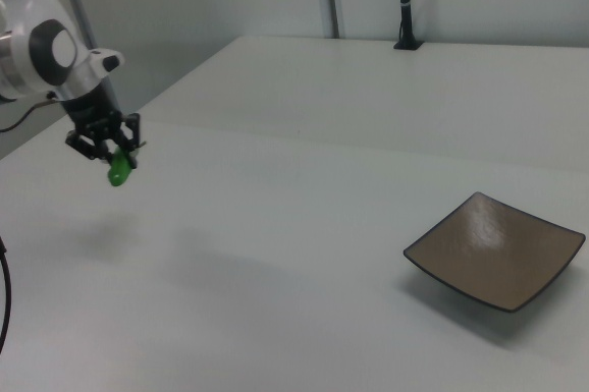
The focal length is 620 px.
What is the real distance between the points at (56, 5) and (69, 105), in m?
0.164
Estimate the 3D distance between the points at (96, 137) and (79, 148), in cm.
4.2
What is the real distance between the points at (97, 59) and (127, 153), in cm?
18.7
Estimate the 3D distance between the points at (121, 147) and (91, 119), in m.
0.087
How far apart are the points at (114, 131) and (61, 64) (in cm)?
21.2
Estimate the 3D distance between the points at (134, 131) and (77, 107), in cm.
10.7
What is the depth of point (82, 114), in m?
1.038
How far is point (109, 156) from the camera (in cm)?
113.7
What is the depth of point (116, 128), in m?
1.093
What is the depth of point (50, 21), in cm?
92.3
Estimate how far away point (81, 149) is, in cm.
110.8
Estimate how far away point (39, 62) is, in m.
0.873
